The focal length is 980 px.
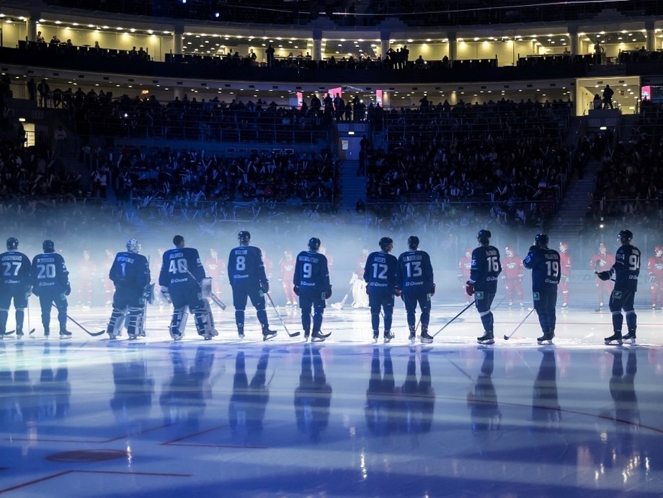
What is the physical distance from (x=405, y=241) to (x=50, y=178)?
12.6m

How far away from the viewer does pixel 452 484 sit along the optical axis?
653 cm

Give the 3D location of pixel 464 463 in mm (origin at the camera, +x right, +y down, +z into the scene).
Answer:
(979, 1578, 7162)

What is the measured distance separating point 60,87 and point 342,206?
75.3 feet

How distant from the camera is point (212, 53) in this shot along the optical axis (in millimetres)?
57855

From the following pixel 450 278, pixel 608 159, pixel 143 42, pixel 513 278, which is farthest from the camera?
pixel 143 42

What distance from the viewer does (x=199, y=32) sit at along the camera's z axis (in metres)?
55.6

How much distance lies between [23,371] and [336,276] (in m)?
19.8

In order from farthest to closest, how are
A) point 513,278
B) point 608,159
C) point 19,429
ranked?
point 608,159 → point 513,278 → point 19,429

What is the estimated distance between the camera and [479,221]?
3317cm

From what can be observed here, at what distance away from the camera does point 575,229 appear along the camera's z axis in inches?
1349

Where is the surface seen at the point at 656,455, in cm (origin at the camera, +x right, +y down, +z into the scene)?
(247, 157, 735)

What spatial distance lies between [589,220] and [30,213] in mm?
18196

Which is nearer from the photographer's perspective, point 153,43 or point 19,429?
point 19,429

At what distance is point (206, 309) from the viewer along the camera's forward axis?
18.1m

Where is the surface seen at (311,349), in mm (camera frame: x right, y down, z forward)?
(-330, 1684, 16378)

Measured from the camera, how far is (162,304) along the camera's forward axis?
29984 mm

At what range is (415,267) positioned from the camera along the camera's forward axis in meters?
17.2

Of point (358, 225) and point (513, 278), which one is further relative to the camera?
point (358, 225)

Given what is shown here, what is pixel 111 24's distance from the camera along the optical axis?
176 ft

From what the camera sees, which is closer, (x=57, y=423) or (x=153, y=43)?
(x=57, y=423)

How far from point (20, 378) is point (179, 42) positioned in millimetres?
44622

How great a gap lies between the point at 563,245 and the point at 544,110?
61.6 ft
